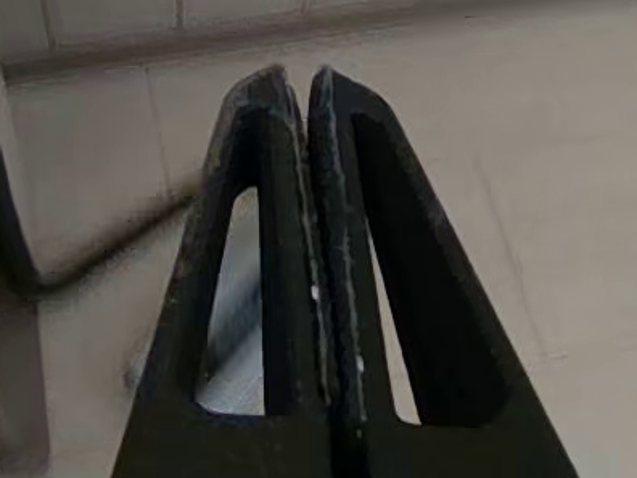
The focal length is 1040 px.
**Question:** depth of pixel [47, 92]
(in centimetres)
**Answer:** About 102.6 cm.

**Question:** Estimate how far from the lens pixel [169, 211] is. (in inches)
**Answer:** Its depth is about 39.7 in.

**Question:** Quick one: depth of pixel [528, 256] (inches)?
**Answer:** 40.0 in, roughly.

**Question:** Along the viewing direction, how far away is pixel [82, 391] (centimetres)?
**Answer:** Approximately 94.5 cm.

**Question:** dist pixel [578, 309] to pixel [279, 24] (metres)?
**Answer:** It's about 0.404 m.

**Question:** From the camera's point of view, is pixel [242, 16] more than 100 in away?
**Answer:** No.

